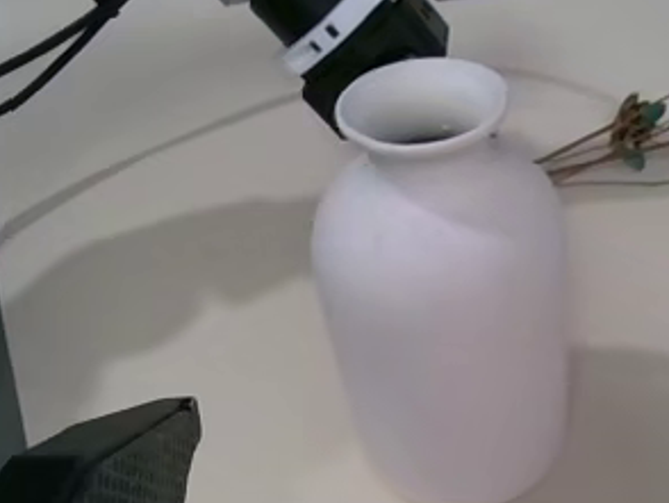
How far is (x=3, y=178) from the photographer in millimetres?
515

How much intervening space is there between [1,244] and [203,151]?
0.11 m

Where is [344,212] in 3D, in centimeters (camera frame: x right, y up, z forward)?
(0.3, 1.1, 25.9)

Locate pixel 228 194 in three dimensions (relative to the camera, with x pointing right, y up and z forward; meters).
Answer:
(-0.052, 0.028, 0.471)

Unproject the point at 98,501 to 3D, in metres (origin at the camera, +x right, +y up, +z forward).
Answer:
(-0.019, -0.020, 0.074)

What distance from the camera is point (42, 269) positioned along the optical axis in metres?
0.45

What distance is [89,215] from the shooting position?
1.570ft

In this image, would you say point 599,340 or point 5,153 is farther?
point 5,153

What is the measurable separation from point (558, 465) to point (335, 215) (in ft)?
0.42

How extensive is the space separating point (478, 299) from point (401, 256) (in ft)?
0.08

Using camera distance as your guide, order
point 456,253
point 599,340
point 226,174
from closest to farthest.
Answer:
point 456,253 → point 599,340 → point 226,174

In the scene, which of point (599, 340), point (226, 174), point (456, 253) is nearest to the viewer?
point (456, 253)

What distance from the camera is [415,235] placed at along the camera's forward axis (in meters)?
0.25

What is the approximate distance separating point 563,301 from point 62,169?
0.33 metres

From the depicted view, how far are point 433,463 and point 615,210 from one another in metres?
0.18

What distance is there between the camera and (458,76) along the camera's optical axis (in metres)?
0.26

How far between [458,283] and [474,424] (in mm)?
57

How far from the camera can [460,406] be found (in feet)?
0.91

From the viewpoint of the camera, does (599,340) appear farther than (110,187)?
No

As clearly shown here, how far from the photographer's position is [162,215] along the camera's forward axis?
1.537ft

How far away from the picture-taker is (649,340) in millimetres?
349

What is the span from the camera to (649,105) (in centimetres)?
43.5
